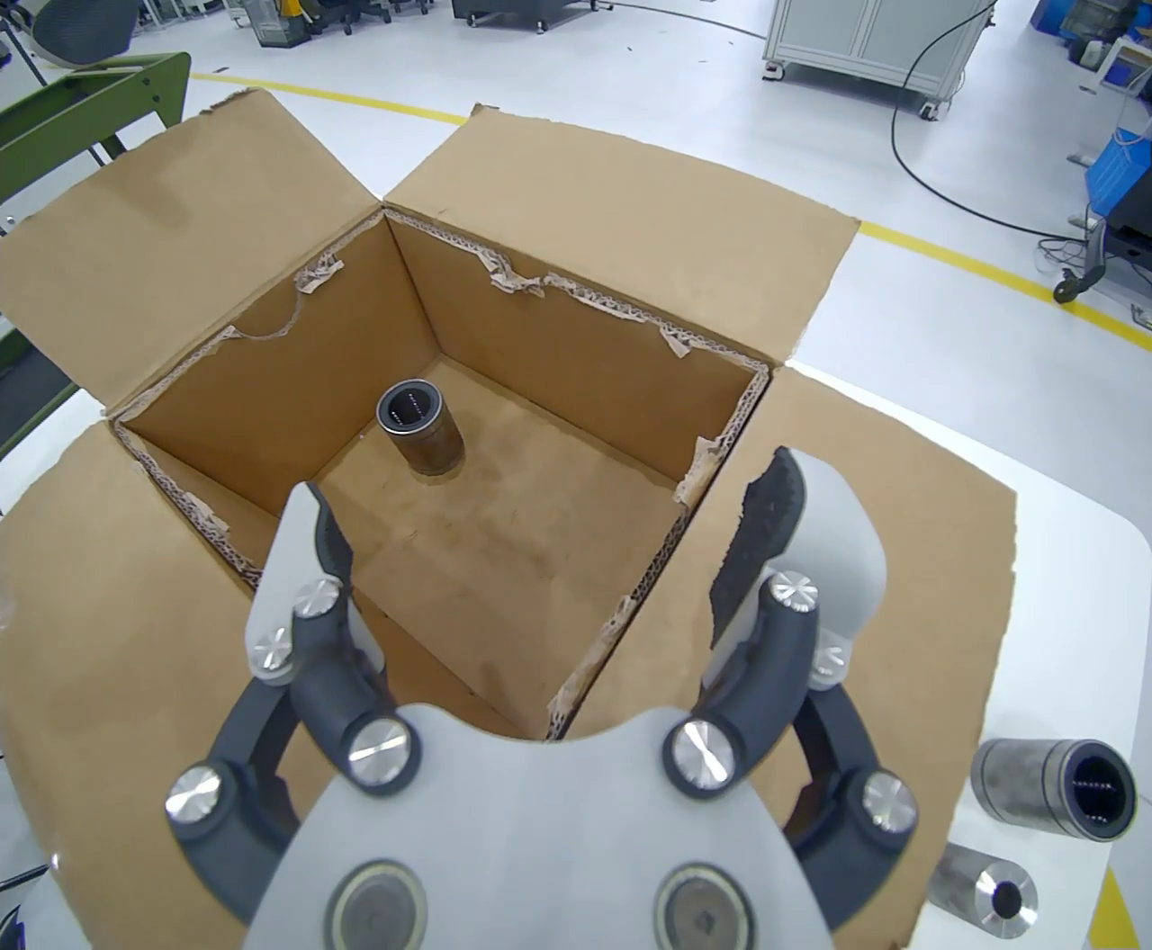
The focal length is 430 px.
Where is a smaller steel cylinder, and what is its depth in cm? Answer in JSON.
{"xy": [437, 443], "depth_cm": 33.3}
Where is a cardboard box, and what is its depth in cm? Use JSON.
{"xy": [601, 305], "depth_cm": 25.2}
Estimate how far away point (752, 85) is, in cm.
224.2
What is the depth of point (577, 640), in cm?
29.4
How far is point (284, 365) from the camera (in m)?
0.307
